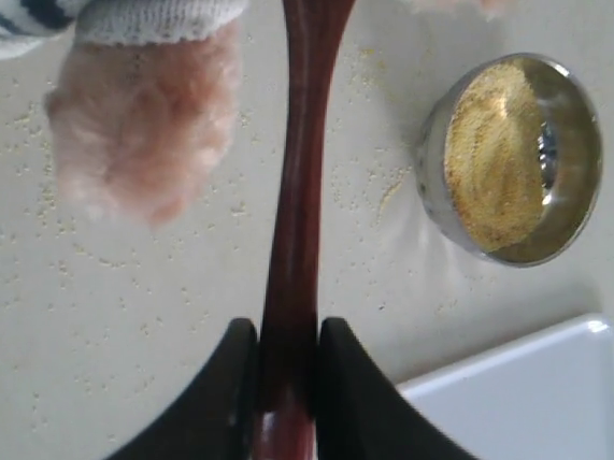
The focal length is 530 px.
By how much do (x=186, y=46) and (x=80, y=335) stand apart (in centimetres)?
22.9

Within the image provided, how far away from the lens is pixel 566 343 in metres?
0.474

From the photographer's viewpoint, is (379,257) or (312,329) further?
(379,257)

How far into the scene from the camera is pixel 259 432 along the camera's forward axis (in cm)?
10.4

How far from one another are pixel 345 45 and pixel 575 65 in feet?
0.726

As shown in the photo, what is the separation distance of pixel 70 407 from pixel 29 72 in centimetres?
19.5

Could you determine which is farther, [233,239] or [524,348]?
[524,348]

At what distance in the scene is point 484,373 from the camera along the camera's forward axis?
43.9 cm

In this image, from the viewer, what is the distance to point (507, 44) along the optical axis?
429 mm

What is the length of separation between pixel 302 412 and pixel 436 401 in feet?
1.134

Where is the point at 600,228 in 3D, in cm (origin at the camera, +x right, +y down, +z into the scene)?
(26.1, -0.2, 48.5)

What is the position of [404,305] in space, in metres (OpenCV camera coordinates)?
(0.074, 0.057, 0.405)

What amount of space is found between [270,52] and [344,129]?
74 millimetres

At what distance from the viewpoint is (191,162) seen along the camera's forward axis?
0.146 m

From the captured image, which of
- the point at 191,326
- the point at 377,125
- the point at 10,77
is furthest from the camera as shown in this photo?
the point at 377,125

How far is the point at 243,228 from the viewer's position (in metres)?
0.350

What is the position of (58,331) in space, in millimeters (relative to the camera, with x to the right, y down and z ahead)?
(-145, 59, 309)

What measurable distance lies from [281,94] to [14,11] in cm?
22.8

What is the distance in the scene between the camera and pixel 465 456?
2.79 inches

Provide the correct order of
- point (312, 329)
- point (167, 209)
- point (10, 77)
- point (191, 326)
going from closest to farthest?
point (312, 329)
point (167, 209)
point (10, 77)
point (191, 326)

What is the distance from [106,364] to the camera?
32.1cm

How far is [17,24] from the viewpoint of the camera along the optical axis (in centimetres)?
14.3
